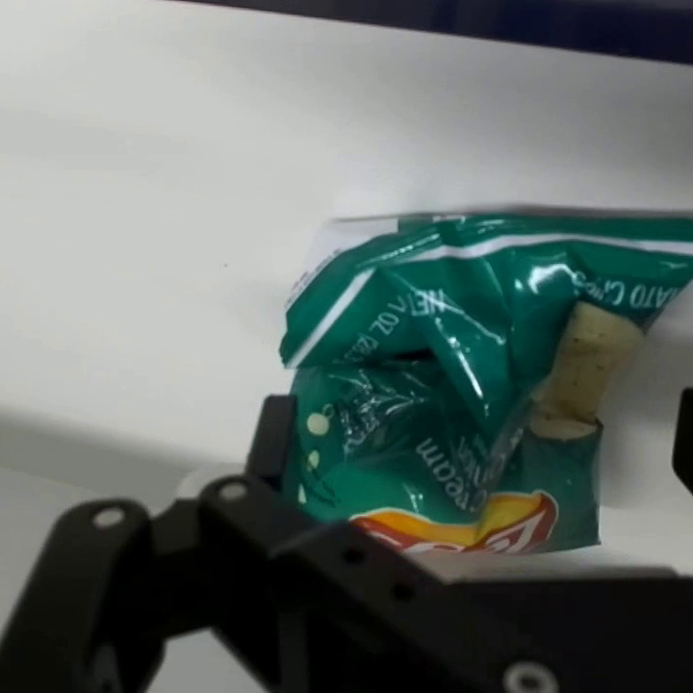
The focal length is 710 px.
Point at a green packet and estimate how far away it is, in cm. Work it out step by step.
Position in the image: (436, 301)
Opposite edges: (501, 551), (504, 214)
Apparent size = sqrt((504 - 501)^2 + (551 - 214)^2) = 337 px
Actual size: about 9.1 cm
Distance = focal length * actual size / apparent size = 710 * 9.1 / 337 = 19.2 cm
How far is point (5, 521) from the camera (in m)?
0.390
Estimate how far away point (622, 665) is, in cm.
8.1
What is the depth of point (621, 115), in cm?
15.4
